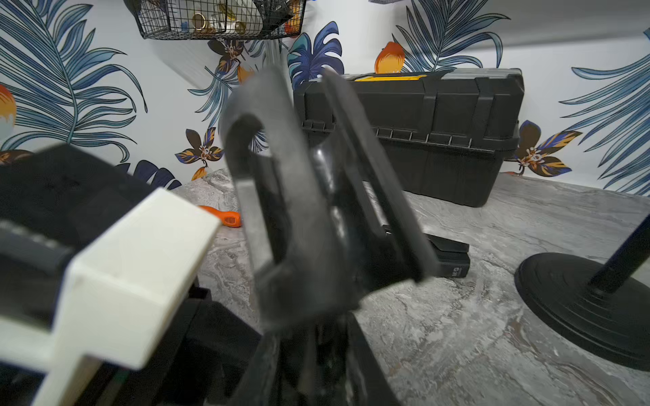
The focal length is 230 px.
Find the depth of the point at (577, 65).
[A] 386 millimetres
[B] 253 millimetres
A
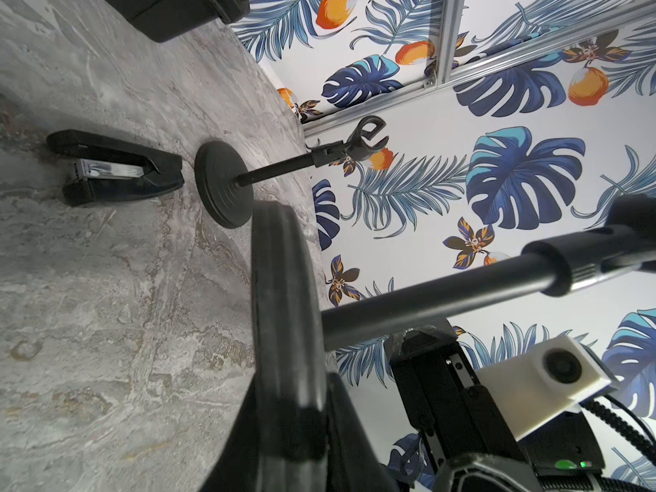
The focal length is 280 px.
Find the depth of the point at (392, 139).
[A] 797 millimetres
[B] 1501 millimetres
A
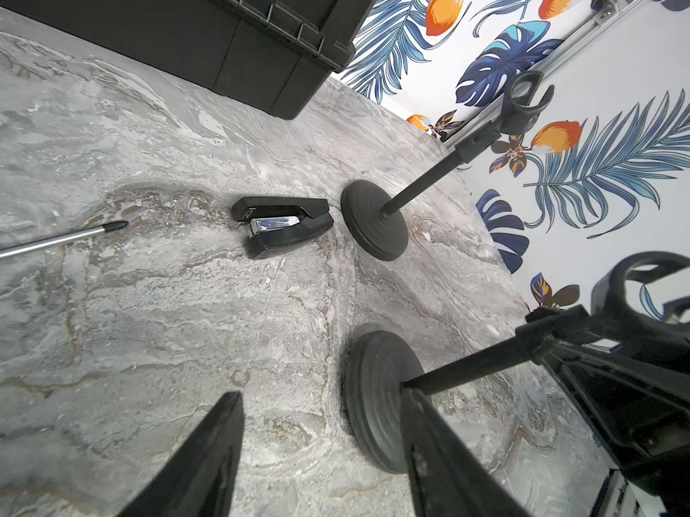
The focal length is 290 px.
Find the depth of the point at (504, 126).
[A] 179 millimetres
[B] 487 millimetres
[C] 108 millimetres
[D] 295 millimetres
D
